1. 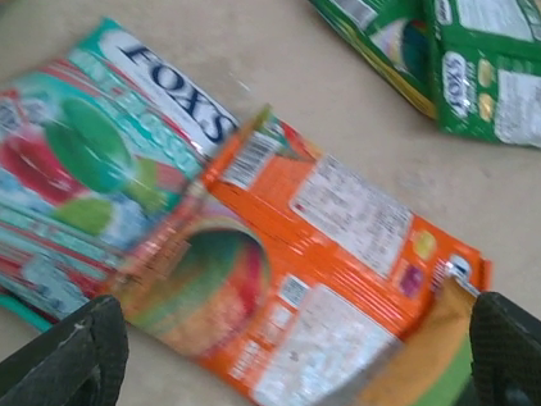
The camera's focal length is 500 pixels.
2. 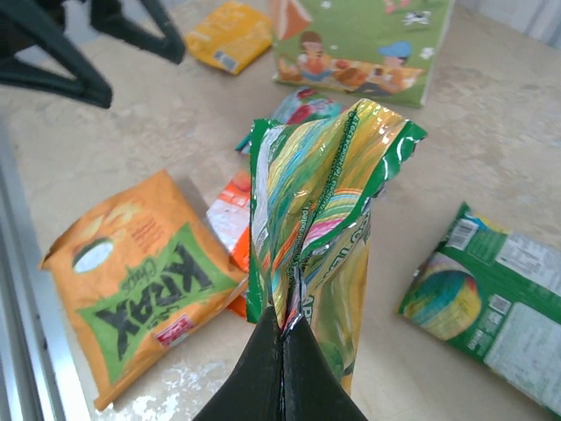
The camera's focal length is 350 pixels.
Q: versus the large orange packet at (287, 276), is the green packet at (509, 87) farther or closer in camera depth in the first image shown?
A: Farther
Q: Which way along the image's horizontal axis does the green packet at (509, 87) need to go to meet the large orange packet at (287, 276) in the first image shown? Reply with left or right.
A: Left
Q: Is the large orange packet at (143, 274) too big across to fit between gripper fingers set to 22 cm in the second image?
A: No
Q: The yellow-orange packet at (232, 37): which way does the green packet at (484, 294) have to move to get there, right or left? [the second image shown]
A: Left
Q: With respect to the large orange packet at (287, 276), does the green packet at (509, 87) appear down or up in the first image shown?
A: Up
